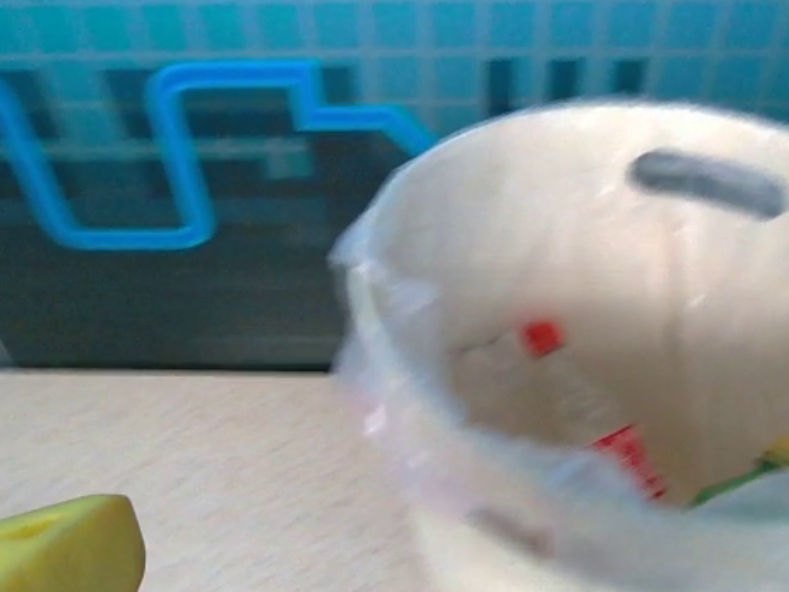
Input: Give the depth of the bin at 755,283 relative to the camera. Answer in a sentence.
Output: In this image, the depth of the bin at 755,283 is roughly 0.391 metres.
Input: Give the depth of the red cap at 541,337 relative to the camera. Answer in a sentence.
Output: In this image, the depth of the red cap at 541,337 is roughly 0.437 metres.
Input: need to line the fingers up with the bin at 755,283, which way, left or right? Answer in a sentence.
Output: Measured against the claw, the bin at 755,283 lies right.
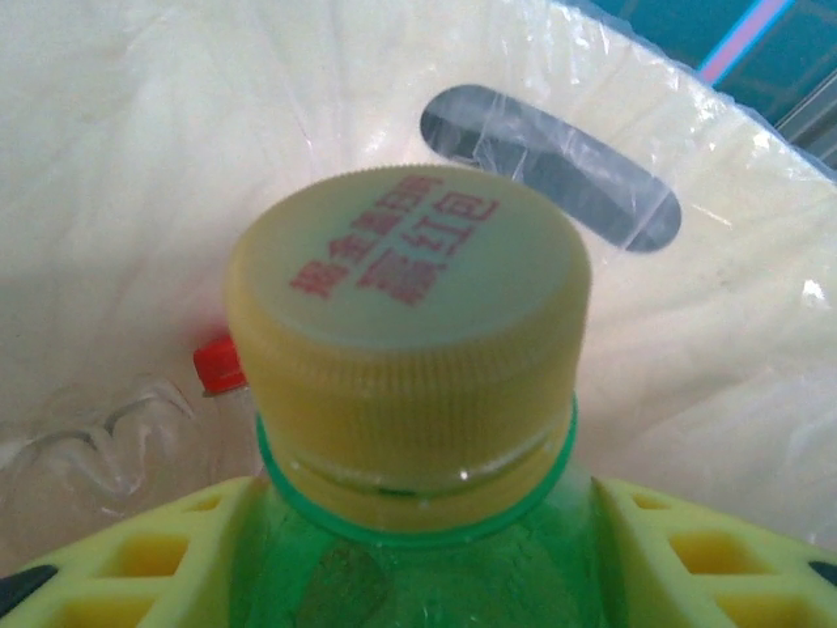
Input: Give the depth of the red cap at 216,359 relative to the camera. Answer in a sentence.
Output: In this image, the depth of the red cap at 216,359 is roughly 0.194 metres.
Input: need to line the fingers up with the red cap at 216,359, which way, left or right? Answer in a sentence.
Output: Measured against the claw, the red cap at 216,359 lies left.
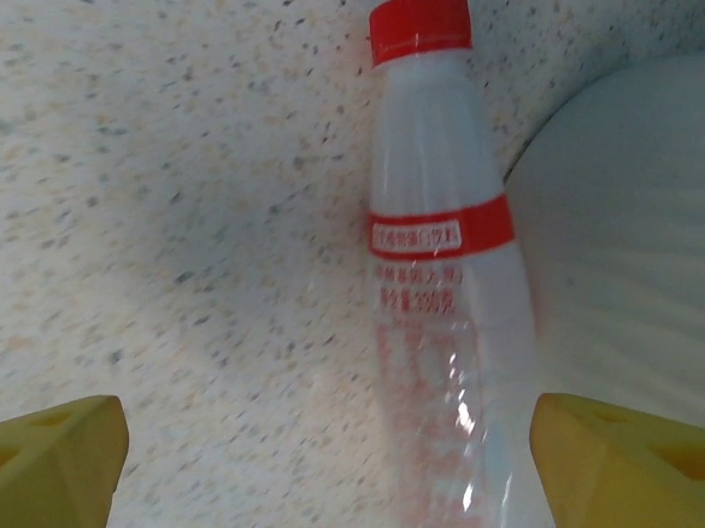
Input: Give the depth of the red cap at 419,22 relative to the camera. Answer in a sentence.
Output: In this image, the depth of the red cap at 419,22 is roughly 0.133 metres.
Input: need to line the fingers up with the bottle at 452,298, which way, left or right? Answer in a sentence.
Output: Measured against the claw, the bottle at 452,298 lies right.
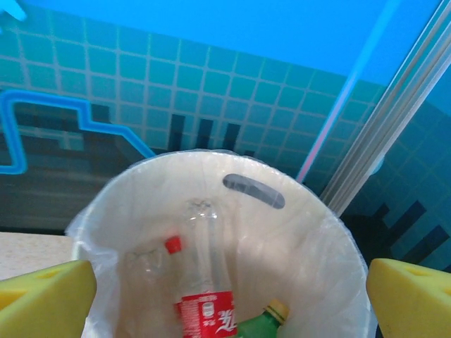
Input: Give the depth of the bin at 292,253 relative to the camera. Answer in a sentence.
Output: In this image, the depth of the bin at 292,253 is roughly 0.366 metres.
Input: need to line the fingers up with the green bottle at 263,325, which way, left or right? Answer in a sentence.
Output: Measured against the claw, the green bottle at 263,325 lies right.
